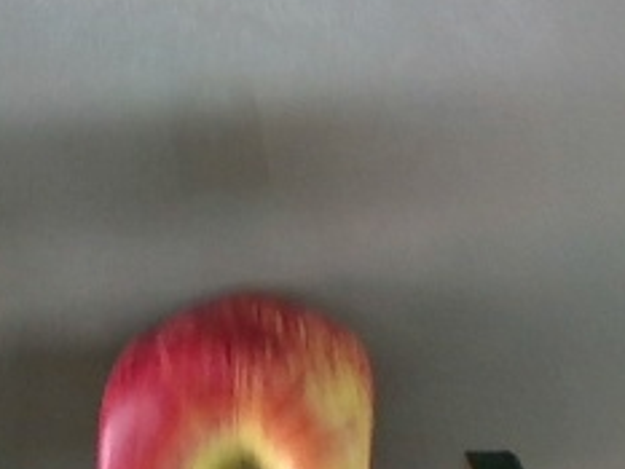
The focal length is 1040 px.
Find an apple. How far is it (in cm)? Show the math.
Pixel: (234, 408)
Edge pixels: (100, 452), (369, 458)
Size in the image = sqrt((369 - 100)**2 + (458 - 452)**2) = 269 px
Actual size ~ 6.3 cm
Depth = focal length * actual size / size in the image = 1040 * 6.3 / 269 = 24.4 cm
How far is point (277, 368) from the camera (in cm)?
24.7
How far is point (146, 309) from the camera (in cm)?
28.3
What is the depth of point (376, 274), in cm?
28.1
